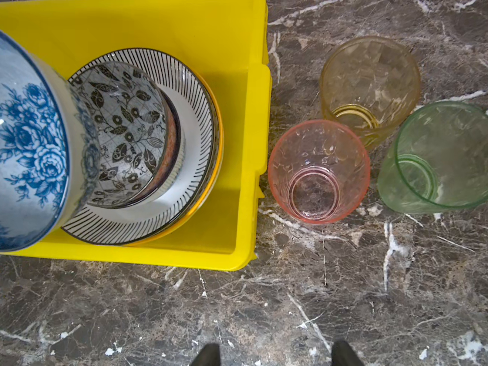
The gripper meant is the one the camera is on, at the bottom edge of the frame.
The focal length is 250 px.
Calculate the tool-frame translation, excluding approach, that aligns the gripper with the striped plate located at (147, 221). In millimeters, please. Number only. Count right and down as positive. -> (-132, 37)
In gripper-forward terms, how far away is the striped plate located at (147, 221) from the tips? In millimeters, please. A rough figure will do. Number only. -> 170
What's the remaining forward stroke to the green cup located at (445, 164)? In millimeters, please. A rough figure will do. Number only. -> 194
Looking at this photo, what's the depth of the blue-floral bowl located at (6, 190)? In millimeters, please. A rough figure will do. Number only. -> 176
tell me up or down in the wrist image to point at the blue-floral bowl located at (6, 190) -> up
